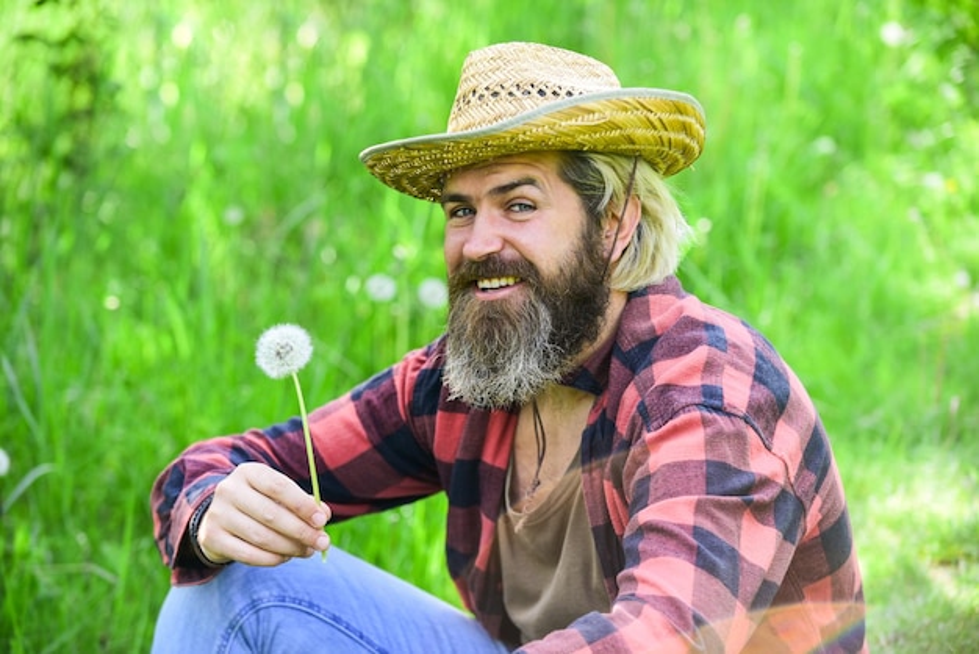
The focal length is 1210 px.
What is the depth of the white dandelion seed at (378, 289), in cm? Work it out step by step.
Edges: (364, 287), (397, 287)
True size ≈ 10.8 cm
Size in the image = 397 − 364 = 33 px
Depth = focal length × true size / size in the image = 1210 × 10.8 / 33 = 396.0 cm
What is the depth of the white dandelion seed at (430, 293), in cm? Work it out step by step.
Edges: (432, 277), (432, 309)
True size ≈ 10.1 cm
Size in the image = 309 − 277 = 32 px
Depth = focal length × true size / size in the image = 1210 × 10.1 / 32 = 381.9 cm
